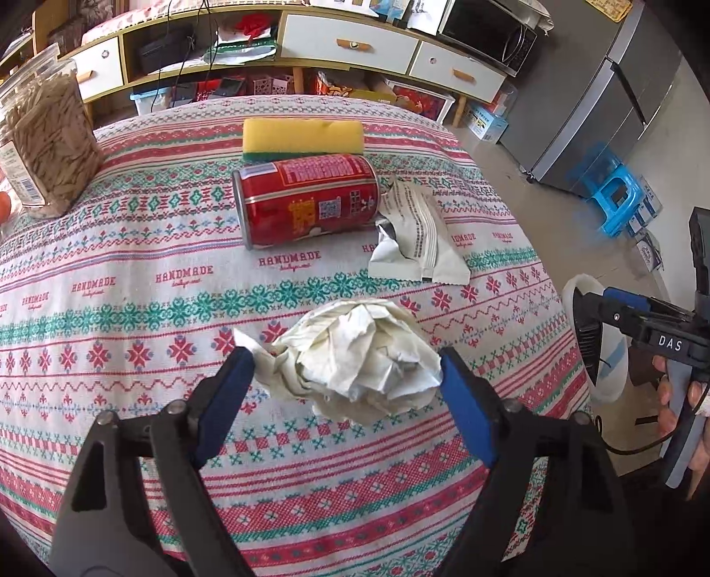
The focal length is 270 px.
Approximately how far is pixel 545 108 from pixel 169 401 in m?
1.508

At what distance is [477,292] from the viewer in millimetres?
193

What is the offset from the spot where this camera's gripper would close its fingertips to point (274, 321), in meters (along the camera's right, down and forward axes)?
(-0.038, -0.011, 0.019)

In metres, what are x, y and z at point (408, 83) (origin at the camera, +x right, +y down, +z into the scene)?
(0.267, -0.802, 0.887)

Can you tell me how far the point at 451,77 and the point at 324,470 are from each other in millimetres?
1246

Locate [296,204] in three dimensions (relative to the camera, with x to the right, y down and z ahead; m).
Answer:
(-0.025, -0.040, 0.142)

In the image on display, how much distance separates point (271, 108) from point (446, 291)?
0.872 ft

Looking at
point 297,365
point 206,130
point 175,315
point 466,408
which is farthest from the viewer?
point 206,130

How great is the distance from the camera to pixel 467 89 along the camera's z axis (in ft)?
2.893

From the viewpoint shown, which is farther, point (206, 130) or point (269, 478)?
point (206, 130)

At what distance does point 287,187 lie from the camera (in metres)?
0.139

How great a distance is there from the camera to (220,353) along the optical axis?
0.132 meters

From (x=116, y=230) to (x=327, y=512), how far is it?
0.729ft

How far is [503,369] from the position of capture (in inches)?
6.48

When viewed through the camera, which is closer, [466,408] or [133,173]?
[466,408]

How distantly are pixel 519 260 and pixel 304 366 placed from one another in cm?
24.0

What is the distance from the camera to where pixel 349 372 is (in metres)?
0.093

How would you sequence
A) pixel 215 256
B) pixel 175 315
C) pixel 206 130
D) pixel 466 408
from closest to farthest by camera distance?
pixel 466 408 → pixel 175 315 → pixel 215 256 → pixel 206 130

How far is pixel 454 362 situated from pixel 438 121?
1.298m

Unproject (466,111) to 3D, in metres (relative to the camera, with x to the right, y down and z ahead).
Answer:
(0.658, -0.900, 1.152)

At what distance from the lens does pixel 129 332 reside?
121 millimetres

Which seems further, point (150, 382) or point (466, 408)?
point (150, 382)

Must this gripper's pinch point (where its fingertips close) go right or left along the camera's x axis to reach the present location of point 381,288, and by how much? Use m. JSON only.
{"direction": "right", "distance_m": 0.025}

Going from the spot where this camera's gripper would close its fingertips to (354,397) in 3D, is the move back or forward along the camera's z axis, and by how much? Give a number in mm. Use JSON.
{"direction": "back", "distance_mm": 34}

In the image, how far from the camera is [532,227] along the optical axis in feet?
2.771

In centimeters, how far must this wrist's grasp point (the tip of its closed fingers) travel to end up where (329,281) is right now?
5.2

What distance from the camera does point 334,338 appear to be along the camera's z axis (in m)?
0.101
